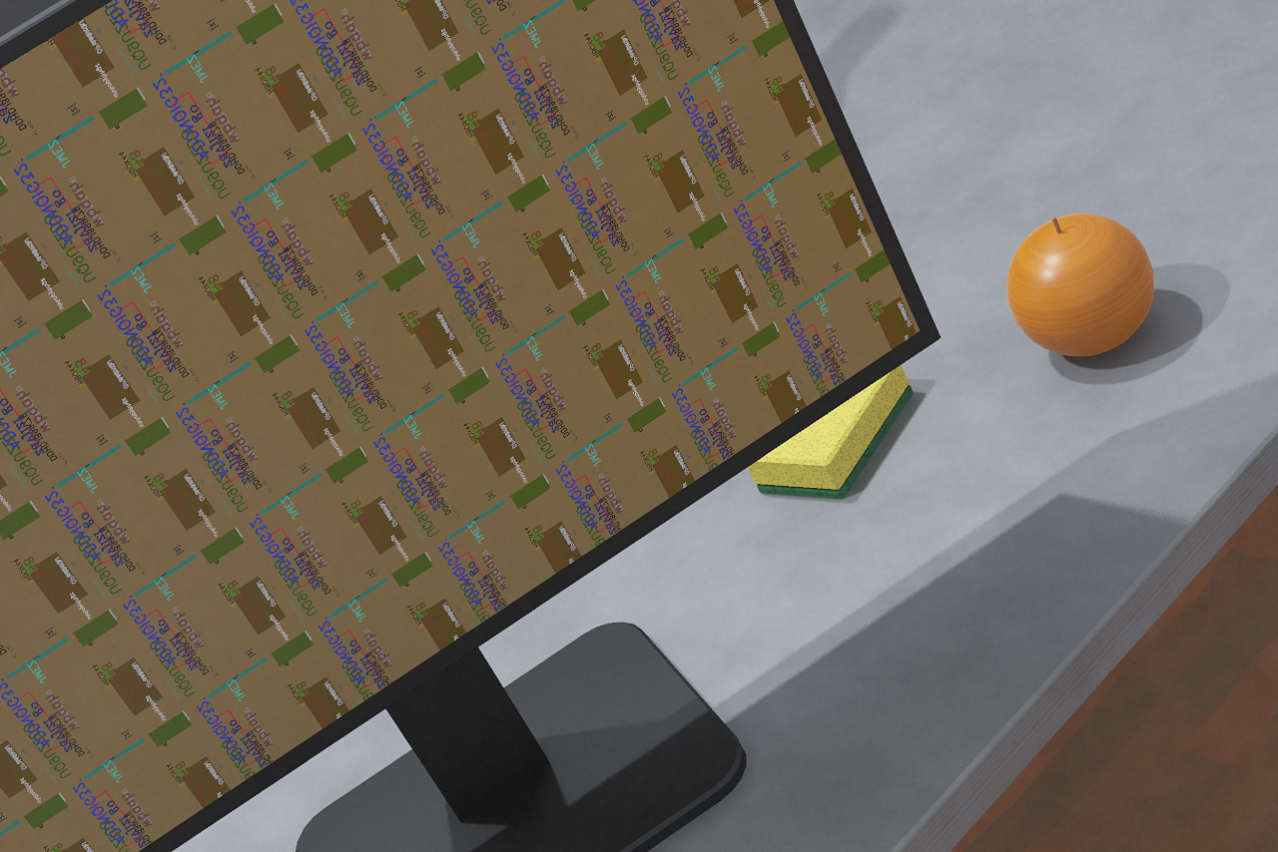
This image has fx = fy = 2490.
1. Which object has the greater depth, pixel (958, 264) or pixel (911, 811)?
pixel (958, 264)
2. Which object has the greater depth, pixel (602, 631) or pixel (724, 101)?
pixel (602, 631)
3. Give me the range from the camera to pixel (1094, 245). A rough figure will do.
1.3 meters
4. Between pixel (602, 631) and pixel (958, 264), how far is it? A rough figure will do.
0.3 meters
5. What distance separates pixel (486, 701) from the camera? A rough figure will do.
1.3 meters
